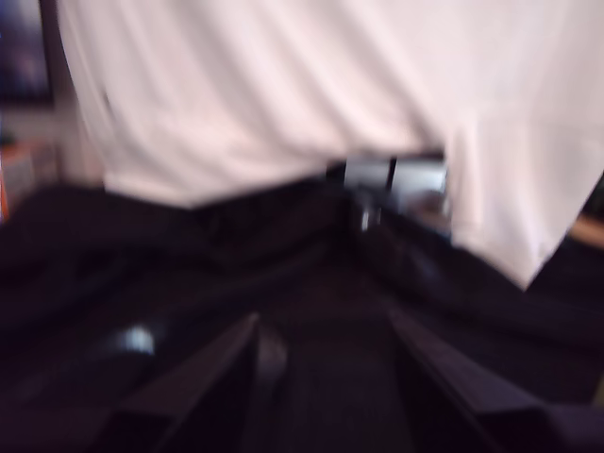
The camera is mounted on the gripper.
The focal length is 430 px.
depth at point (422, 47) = 37 centimetres
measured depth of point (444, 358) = 10 centimetres
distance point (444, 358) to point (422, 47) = 34 centimetres
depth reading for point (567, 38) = 37 centimetres
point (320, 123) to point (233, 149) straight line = 9 centimetres
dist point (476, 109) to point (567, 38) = 10 centimetres
